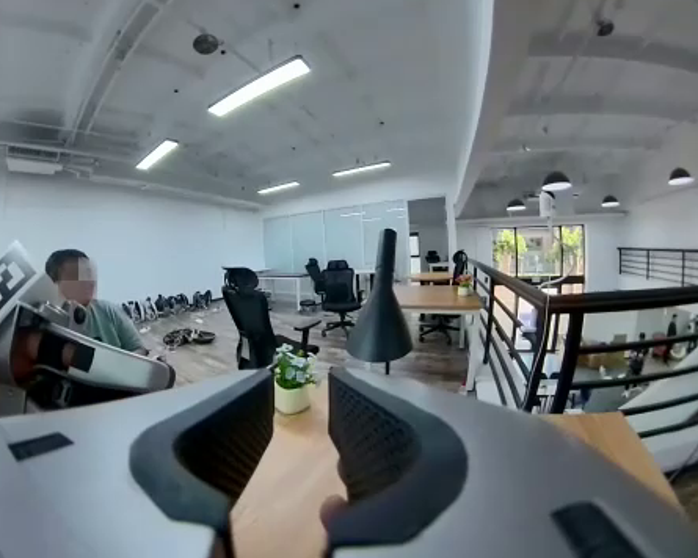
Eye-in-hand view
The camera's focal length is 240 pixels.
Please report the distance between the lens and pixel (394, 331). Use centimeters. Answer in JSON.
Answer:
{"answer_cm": 46.7}
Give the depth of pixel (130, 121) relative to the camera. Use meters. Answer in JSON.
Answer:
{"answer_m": 2.301}
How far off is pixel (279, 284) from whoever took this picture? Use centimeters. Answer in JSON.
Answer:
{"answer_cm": 557.1}
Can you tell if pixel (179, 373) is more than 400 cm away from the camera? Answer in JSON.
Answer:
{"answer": false}
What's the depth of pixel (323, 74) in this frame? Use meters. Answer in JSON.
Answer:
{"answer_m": 2.520}
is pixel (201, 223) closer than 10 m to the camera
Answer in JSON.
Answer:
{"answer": true}
